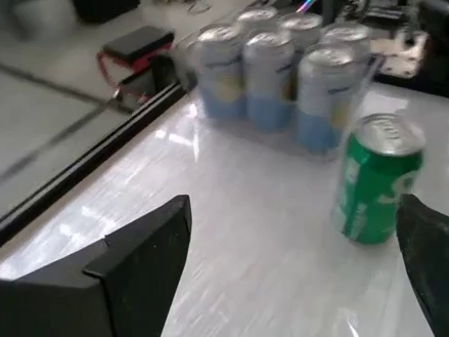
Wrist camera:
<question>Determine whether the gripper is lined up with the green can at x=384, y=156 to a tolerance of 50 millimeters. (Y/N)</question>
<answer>N</answer>
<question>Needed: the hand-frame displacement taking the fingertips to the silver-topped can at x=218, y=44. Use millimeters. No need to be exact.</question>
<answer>left 70 millimeters, up 45 millimeters, forward 337 millimeters</answer>
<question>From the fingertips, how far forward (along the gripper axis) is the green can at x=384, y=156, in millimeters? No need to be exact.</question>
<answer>147 millimeters</answer>
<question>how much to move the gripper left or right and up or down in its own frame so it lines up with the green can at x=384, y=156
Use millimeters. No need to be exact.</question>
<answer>right 82 millimeters, down 33 millimeters</answer>
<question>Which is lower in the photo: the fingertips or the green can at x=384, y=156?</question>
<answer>the fingertips</answer>
